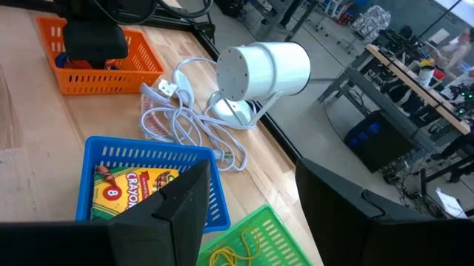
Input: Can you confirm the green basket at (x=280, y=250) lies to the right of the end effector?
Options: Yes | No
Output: Yes
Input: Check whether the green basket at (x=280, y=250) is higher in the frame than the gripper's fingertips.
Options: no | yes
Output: no
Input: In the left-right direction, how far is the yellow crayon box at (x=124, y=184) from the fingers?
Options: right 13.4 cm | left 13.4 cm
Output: left 13.4 cm
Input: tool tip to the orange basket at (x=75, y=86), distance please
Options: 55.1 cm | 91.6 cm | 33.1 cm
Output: 33.1 cm
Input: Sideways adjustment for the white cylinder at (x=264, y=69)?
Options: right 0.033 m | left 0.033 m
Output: right 0.033 m
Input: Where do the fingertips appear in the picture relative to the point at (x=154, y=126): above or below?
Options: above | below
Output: below
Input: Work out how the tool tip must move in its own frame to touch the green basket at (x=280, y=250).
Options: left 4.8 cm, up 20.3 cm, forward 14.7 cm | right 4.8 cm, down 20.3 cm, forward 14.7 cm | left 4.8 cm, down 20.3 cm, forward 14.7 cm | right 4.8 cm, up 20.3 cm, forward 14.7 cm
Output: right 4.8 cm, down 20.3 cm, forward 14.7 cm
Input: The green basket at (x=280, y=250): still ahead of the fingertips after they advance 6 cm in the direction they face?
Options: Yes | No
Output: Yes
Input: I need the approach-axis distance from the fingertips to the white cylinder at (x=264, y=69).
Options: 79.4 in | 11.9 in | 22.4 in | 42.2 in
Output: 11.9 in
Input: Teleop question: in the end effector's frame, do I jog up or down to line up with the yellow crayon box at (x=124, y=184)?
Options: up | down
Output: down
